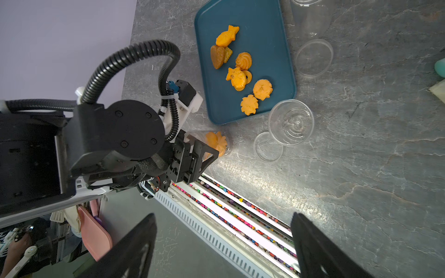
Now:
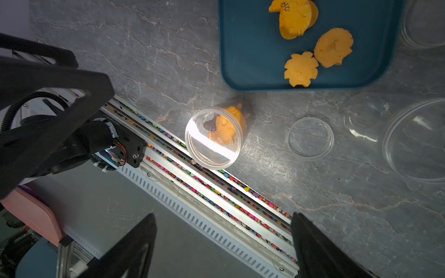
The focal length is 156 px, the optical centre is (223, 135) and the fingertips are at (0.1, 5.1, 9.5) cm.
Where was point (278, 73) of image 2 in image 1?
[238, 109]
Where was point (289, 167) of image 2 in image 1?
[262, 172]
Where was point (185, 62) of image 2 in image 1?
[191, 115]
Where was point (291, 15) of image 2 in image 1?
[235, 79]
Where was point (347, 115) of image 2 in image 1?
[288, 126]
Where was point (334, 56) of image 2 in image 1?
[264, 93]
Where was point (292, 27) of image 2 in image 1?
[237, 84]
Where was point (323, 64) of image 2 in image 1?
[260, 99]
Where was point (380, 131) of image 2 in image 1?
[312, 132]
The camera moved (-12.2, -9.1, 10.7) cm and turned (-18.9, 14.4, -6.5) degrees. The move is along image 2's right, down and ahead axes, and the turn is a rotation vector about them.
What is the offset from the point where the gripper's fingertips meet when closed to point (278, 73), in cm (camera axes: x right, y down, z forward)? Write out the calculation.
Same point in image 1: (238, 109)
Lens distortion: small
With the camera's turn undone = (238, 109) rotated by (18.9, -14.4, 6.5) degrees = (204, 50)
Parallax in x = 204 − 278 = -74 px
Pixels from centre = 204 − 223 = -19 px
Depth = (focal length × move right − pixels from centre × move ahead) / parallax = (156 × (-12.2) − (-19) × 10.7) / (-74) = (-1903.2 − (-203.3)) / (-74) = -1699.9 / (-74) = 23.0 cm
Right of the camera ≈ 8.1 cm
Down from the camera ≈ -8.5 cm
From the fingertips = (right, down, depth) − fingertips = (8.1, -8.5, 23.0) − (0.1, 5.1, 9.5) = (8.0, -13.6, 13.5) cm
Between the fingers? no
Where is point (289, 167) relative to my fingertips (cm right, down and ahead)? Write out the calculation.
Same point in image 1: (262, 172)
Lens distortion: small
With the camera's turn undone = (262, 172) rotated by (18.9, -14.4, 6.5) degrees = (220, 121)
Parallax in x = 220 − 289 = -69 px
Pixels from centre = 220 − 223 = -3 px
Depth = (focal length × move right − pixels from centre × move ahead) / parallax = (156 × (-12.2) − (-3) × 10.7) / (-69) = (-1903.2 − (-32.1)) / (-69) = -1871.1 / (-69) = 27.1 cm
Right of the camera ≈ 11.5 cm
Down from the camera ≈ 5.3 cm
From the fingertips = (right, down, depth) − fingertips = (11.5, 5.3, 27.1) − (0.1, 5.1, 9.5) = (11.4, 0.2, 17.6) cm
Between the fingers? no
